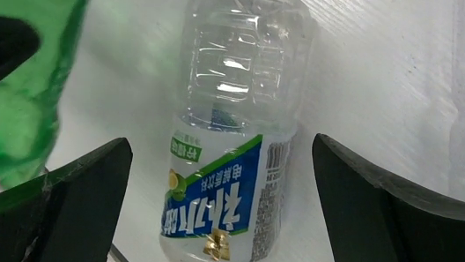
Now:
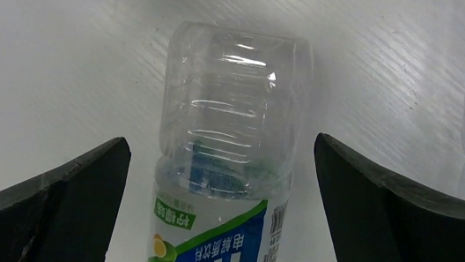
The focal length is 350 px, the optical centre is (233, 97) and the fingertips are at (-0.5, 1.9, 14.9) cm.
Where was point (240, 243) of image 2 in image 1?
[239, 174]
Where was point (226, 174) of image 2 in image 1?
[227, 112]
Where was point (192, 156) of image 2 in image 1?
[199, 98]
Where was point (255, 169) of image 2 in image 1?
[252, 109]
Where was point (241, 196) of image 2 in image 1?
[239, 130]
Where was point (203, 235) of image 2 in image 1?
[208, 166]
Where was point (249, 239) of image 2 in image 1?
[246, 170]
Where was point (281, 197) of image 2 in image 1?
[276, 135]
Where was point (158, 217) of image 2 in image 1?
[172, 153]
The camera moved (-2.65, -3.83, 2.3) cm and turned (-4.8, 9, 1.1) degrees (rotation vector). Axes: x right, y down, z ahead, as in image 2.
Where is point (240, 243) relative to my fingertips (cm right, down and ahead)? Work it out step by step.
In image 1: (239, 174)
Lens distortion: small
With the camera's turn undone = (239, 174) rotated by (4.8, -9, -1.1) degrees = (185, 145)
Shift in y = 145 - 243 = -98 px
Pixels from centre = 145 - 97 = 48 px
Depth = (focal length × move down - pixels from centre × move ahead) / shift = (350 × (-3.83) - 48 × 2.3) / (-98) = (-1340.5 - 110.4) / (-98) = -1450.9 / (-98) = 14.8 cm
Right of the camera = (x - centre x) × depth / focal length = (240 - 233) × 14.8 / 350 = 0.3 cm
Down from the camera = (y - centre y) × depth / focal length = (243 - 97) × 14.8 / 350 = 6.2 cm
Offset = (right, down, depth) - fingertips = (0.3, 6.2, 14.8) - (-0.5, 1.9, 14.9) = (0.8, 4.3, -0.1) cm
Between the fingers? no
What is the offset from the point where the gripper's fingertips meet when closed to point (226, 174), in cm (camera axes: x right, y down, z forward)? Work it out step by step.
In image 1: (227, 112)
Lens distortion: small
With the camera's turn undone = (227, 112) rotated by (4.8, -9, -1.1) degrees = (171, 83)
Shift in y = 83 - 174 = -91 px
Pixels from centre = 83 - 97 = -14 px
Depth = (focal length × move down - pixels from centre × move ahead) / shift = (350 × (-3.83) - (-14) × 2.3) / (-91) = (-1340.5 - (-32.2)) / (-91) = -1308.3 / (-91) = 14.4 cm
Right of the camera = (x - centre x) × depth / focal length = (226 - 233) × 14.4 / 350 = -0.3 cm
Down from the camera = (y - centre y) × depth / focal length = (174 - 97) × 14.4 / 350 = 3.2 cm
Offset = (right, down, depth) - fingertips = (-0.3, 3.2, 14.4) - (-0.5, 1.9, 14.9) = (0.2, 1.3, -0.5) cm
Between the fingers? yes
